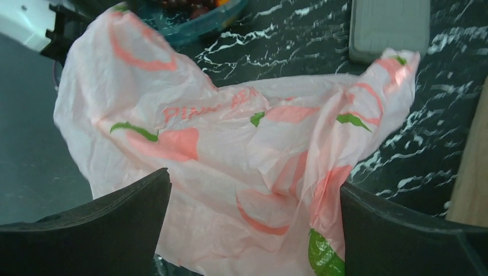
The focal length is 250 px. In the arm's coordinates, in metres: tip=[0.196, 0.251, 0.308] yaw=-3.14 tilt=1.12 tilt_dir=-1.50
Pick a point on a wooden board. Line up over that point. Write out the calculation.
Wooden board: at (468, 208)
Going straight down, the gripper lands at: (265, 192)
Offset right in the picture ≈ 0.310 m
Offset up in the picture ≈ -0.028 m
Picture right, in the arm's axes = (cos(yaw), sin(yaw)) = (cos(-3.14), sin(-3.14)) = (-1.000, -0.002)
Picture up, in the arm's axes = (-sin(yaw), cos(yaw)) = (0.002, -1.000)
Move = offset right × picture right + offset up × picture up = 0.310 × (-1.000, -0.002) + (-0.028) × (0.002, -1.000) = (-0.310, 0.027) m
Target = tip + move = (0.196, 0.251) + (-0.310, 0.027) = (-0.114, 0.278) m
Length of the move = √((-0.310)² + 0.027²) = 0.311 m
Lined up before moving (within 0.02 m)? 0.311 ≥ 0.02, so no
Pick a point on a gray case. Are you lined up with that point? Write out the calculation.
Gray case: at (390, 22)
Going straight down, the gripper lands at: (265, 192)
Offset right in the picture ≈ 0.222 m
Offset up in the picture ≈ 0.278 m
Picture right, in the arm's axes = (cos(yaw), sin(yaw)) = (cos(-3.14), sin(-3.14)) = (-1.000, -0.002)
Picture up, in the arm's axes = (-sin(yaw), cos(yaw)) = (0.002, -1.000)
Move = offset right × picture right + offset up × picture up = 0.222 × (-1.000, -0.002) + 0.278 × (0.002, -1.000) = (-0.221, -0.278) m
Target = tip + move = (0.196, 0.251) + (-0.221, -0.278) = (-0.025, -0.027) m
Length of the move = √((-0.221)² + (-0.278)²) = 0.355 m
Lined up (within 0.02 m)? 0.355 ≥ 0.02, so no
